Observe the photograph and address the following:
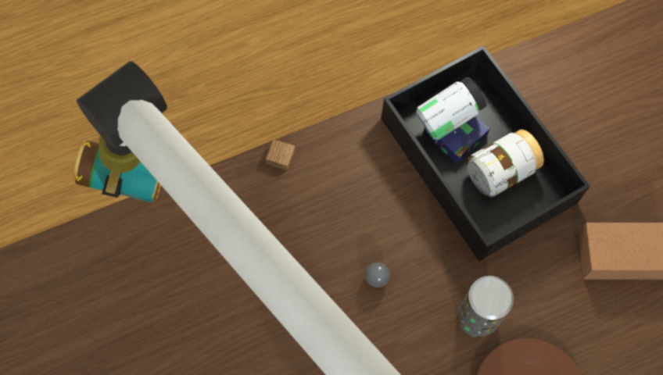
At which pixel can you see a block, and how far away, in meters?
(280, 155), 1.553 meters

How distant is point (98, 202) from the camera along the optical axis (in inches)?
89.82

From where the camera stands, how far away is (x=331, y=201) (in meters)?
1.544

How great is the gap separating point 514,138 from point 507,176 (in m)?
0.065

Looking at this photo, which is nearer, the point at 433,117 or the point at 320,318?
the point at 320,318

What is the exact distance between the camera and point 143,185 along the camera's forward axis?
1343mm

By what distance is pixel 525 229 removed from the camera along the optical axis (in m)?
1.490

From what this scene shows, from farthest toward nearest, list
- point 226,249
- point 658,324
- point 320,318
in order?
point 658,324 → point 226,249 → point 320,318

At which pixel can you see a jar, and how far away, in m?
(451,108), 1.501 m

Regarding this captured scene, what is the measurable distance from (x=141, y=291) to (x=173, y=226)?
11.9 centimetres

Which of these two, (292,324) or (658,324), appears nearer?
(292,324)

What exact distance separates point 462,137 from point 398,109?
12.2 cm

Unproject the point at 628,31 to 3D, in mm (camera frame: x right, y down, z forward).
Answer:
(536, -282, 1682)

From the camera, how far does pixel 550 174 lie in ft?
5.144

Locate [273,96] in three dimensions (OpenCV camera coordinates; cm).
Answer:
(-15.0, -23.5, 240.4)

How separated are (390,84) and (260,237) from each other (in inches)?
58.43

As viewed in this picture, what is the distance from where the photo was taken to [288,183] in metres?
1.554

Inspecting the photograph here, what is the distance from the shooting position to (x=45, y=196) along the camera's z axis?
228.5 cm

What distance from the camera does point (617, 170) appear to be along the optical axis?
5.173 feet
